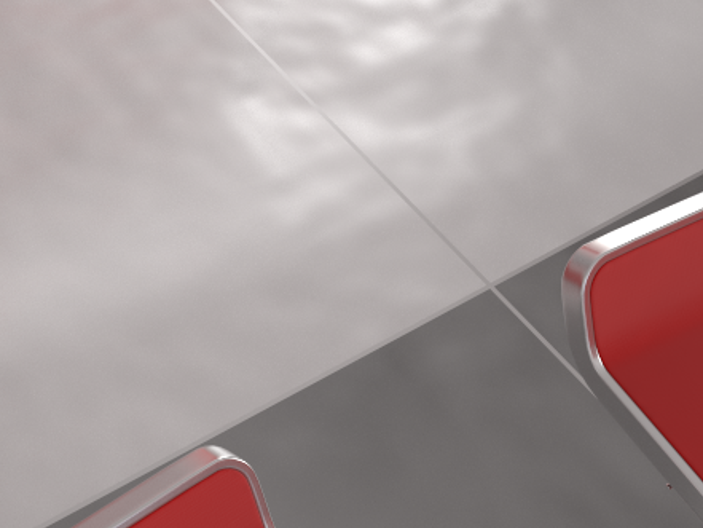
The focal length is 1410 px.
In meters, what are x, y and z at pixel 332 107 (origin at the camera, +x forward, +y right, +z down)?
(3.07, -0.04, -0.34)

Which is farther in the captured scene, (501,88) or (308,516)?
(501,88)

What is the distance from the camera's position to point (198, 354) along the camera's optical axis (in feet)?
8.61

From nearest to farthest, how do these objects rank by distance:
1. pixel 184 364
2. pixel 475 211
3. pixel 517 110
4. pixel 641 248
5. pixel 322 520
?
pixel 641 248
pixel 322 520
pixel 184 364
pixel 475 211
pixel 517 110

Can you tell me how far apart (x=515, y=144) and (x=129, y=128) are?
32.3 inches

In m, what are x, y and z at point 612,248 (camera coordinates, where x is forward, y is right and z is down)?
(1.75, 0.31, -0.02)

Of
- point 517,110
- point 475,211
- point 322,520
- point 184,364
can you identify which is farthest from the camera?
point 517,110

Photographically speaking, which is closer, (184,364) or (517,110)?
(184,364)

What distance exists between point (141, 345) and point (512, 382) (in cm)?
69

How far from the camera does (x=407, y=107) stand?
3.10 metres

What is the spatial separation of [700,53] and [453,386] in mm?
1133

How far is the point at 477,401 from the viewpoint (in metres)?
2.63

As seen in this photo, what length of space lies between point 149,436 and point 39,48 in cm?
104

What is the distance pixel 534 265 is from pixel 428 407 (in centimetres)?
42

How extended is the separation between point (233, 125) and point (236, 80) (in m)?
0.14

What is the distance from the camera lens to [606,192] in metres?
3.00

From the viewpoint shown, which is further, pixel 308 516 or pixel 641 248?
pixel 308 516

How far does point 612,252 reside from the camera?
68.9 inches

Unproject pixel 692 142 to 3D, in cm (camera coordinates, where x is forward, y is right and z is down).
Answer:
(312, 72, -26)

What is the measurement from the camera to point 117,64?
3.09 m

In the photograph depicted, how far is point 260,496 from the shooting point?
1.55 metres

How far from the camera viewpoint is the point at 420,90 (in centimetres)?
314

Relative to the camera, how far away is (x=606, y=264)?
175 cm
